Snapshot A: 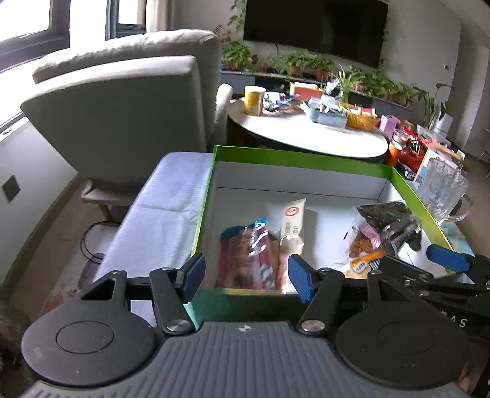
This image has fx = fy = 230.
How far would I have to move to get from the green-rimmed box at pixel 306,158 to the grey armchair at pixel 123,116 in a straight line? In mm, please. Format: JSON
{"value_mm": 452}

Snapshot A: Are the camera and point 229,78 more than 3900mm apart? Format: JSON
{"value": false}

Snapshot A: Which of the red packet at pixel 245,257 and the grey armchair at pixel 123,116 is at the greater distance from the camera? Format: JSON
{"value": "grey armchair"}

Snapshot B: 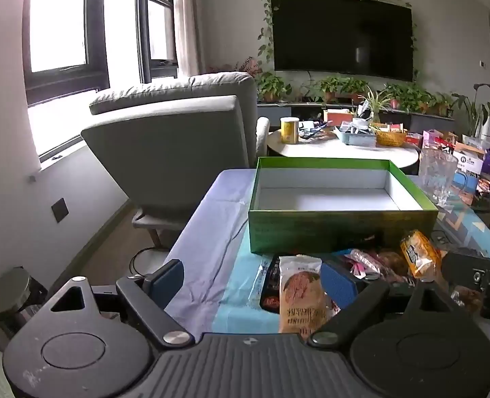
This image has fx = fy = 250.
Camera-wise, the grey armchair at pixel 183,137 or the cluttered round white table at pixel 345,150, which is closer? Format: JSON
{"value": "grey armchair"}

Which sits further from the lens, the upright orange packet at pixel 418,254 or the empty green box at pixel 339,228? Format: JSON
{"value": "empty green box"}

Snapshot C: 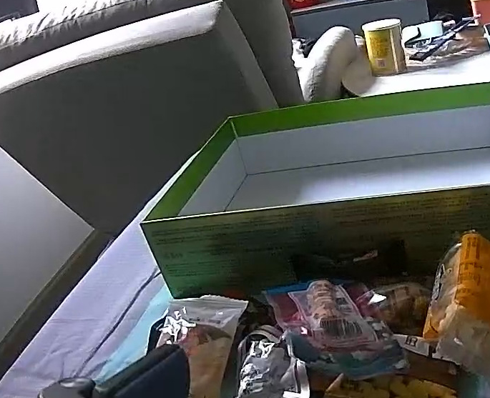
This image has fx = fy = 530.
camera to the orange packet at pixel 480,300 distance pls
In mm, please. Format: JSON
{"value_mm": 224}

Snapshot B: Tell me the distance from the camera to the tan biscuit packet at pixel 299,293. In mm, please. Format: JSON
{"value_mm": 232}

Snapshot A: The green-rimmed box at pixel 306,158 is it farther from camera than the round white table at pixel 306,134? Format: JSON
{"value": false}

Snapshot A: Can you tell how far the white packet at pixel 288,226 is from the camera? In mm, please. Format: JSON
{"value_mm": 269}

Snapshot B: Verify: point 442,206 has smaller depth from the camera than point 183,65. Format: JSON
{"value": true}

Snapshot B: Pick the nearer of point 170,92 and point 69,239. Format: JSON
{"value": "point 170,92"}

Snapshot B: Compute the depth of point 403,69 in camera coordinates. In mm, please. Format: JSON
{"value_mm": 2138}

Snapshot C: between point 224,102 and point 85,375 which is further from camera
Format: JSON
{"value": "point 224,102"}

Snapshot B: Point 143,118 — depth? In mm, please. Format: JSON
{"value_mm": 664}

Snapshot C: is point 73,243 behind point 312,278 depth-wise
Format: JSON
{"value": true}

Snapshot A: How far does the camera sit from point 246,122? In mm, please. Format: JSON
{"value_mm": 846}

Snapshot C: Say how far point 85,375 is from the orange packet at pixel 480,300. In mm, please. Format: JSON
{"value_mm": 268}

